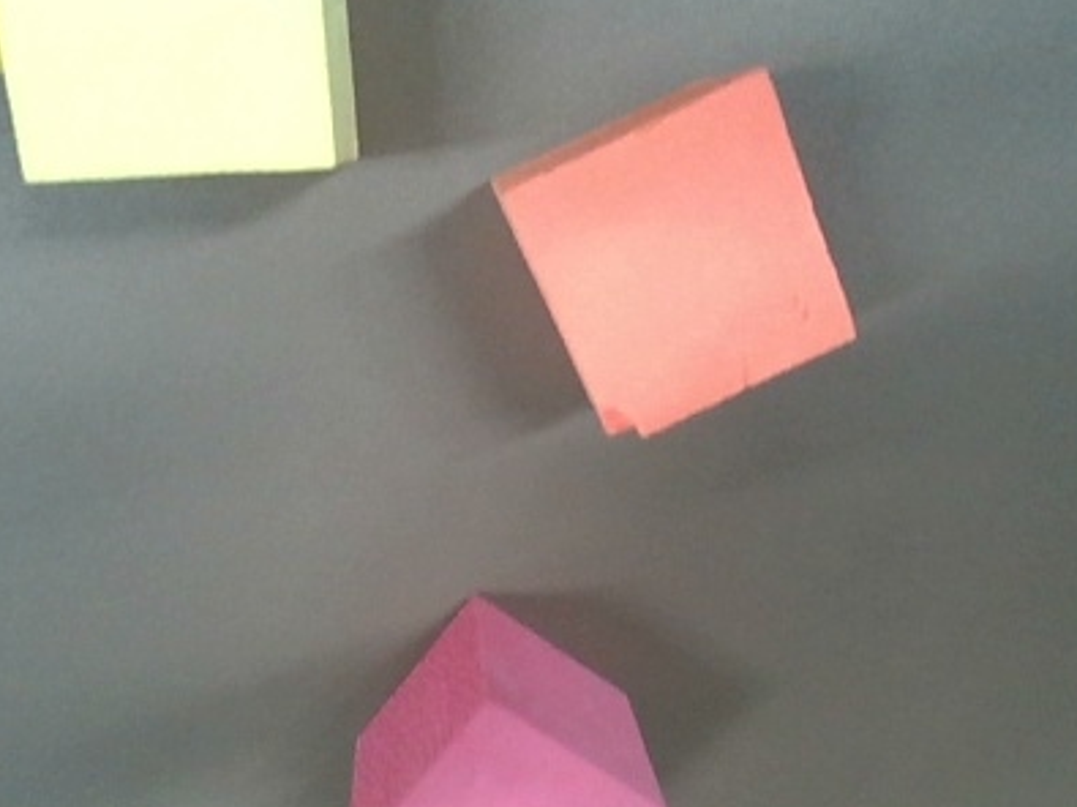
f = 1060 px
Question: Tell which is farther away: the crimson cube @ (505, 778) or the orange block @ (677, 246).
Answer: I think the crimson cube.

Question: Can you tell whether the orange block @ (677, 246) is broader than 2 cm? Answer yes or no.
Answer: Yes

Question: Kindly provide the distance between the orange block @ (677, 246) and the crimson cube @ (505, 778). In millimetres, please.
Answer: Looks like 134 mm.

